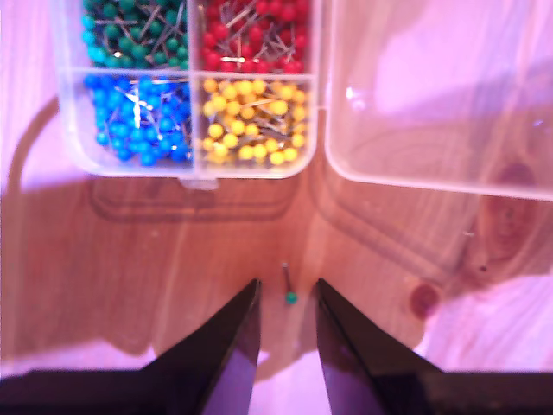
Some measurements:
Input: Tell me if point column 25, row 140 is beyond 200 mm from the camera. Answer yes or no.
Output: no
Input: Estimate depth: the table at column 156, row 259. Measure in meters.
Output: 0.128
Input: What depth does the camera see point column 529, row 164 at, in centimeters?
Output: 12.8
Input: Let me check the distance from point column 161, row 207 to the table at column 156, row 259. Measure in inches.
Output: 0.7
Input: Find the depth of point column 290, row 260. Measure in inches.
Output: 5.2
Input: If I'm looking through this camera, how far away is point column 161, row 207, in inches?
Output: 4.9
